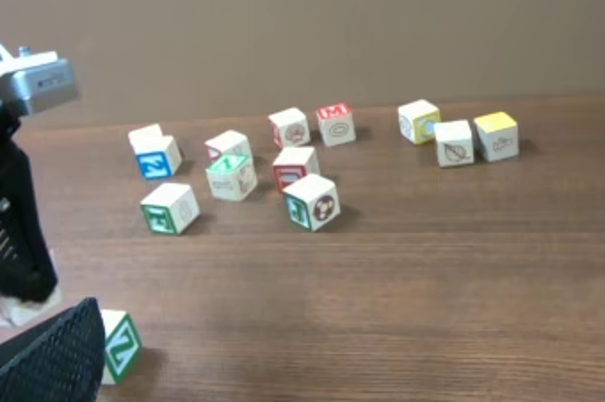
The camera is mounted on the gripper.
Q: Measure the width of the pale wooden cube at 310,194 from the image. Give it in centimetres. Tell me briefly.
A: roughly 4.1 cm
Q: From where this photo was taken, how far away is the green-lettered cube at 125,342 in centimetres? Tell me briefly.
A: Approximately 33.9 cm.
